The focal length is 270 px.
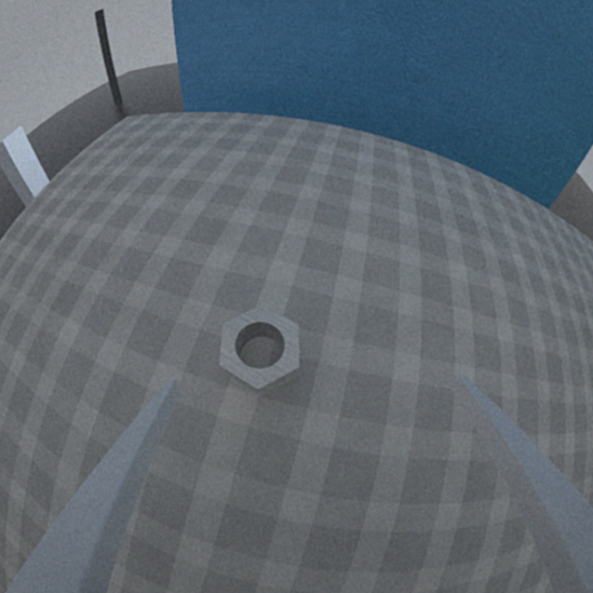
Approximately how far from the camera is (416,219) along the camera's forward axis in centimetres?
21.7

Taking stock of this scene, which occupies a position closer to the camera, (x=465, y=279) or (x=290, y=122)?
(x=465, y=279)

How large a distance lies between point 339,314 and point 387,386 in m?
0.05

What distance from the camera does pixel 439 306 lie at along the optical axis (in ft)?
0.56

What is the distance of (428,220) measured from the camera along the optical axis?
0.22 m

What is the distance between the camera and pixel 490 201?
0.26 meters

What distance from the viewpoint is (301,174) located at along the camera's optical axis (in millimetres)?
236

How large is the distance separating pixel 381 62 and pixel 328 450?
1.829 feet

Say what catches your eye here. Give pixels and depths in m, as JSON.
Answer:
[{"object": "nut", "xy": [252, 329], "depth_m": 0.142}]

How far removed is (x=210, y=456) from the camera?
11.6 cm

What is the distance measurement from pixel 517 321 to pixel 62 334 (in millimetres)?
354

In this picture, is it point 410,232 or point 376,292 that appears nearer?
point 376,292

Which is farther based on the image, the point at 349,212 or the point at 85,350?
the point at 349,212

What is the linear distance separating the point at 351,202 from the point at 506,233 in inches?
7.19

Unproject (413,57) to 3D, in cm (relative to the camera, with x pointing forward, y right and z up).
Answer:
(30.6, 20.6, 41.9)

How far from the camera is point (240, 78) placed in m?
0.41

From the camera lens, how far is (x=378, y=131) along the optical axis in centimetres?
45.9

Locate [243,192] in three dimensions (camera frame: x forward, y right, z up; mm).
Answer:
(217, -46, 90)
